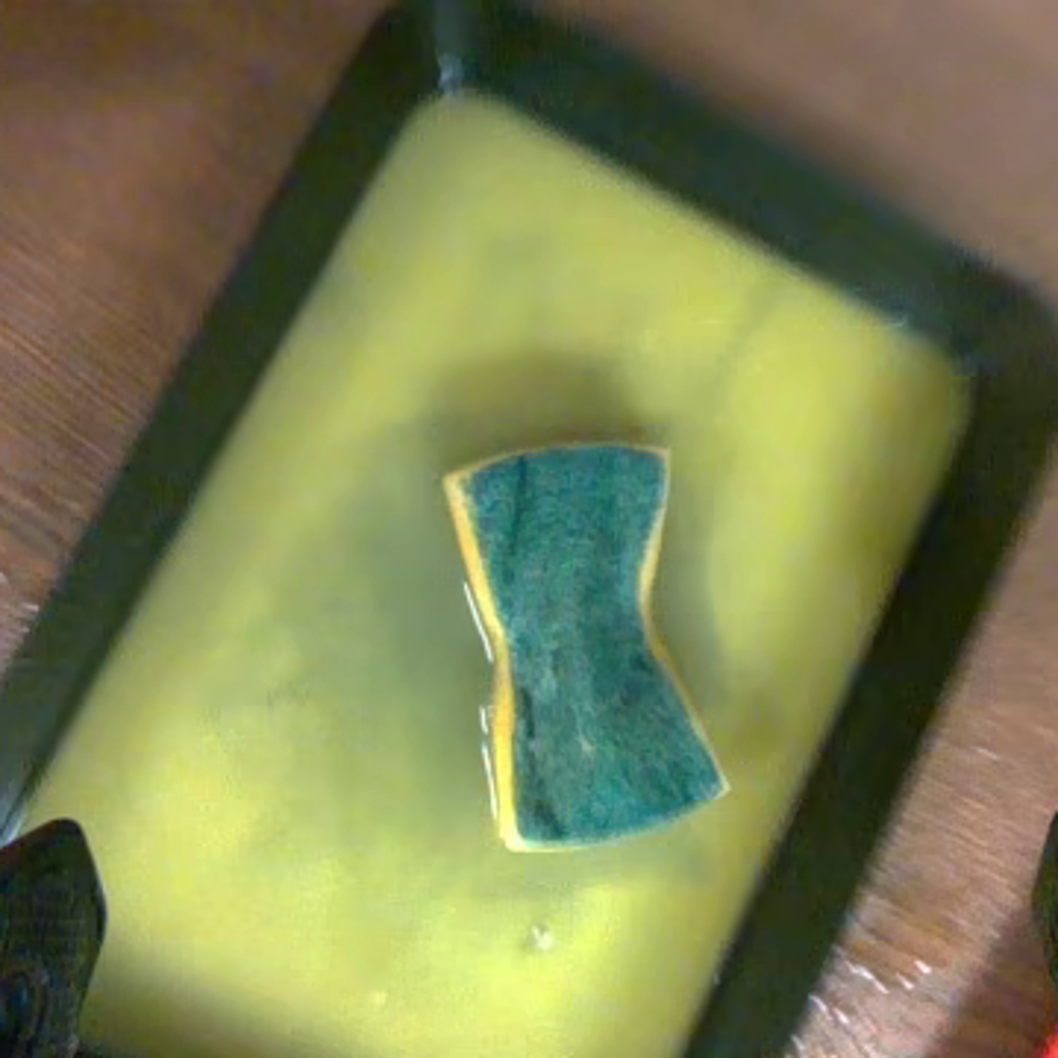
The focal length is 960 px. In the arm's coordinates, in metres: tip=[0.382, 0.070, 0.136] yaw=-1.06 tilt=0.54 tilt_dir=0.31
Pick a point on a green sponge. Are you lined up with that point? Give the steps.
Green sponge: at (603, 762)
Going straight down, the gripper lands at: (504, 715)
Gap right in the image ≈ 0.022 m
Gap up in the image ≈ -0.009 m
Image right, in the arm's axes = (cos(yaw), sin(yaw)) = (cos(-1.06), sin(-1.06)) = (0.489, -0.872)
Image up, in the arm's axes = (-sin(yaw), cos(yaw)) = (0.872, 0.489)
Move = gap right × image right + gap up × image up = 0.022 × (0.489, -0.872) + (-0.009) × (0.872, 0.489) = (0.003, -0.024) m
Goal = tip + move = (0.382, 0.070) + (0.003, -0.024) = (0.385, 0.046) m
Distance to move = √(0.003² + (-0.024)²) = 0.024 m
Lined up (within 0.02 m)? 0.024 ≥ 0.02, so no
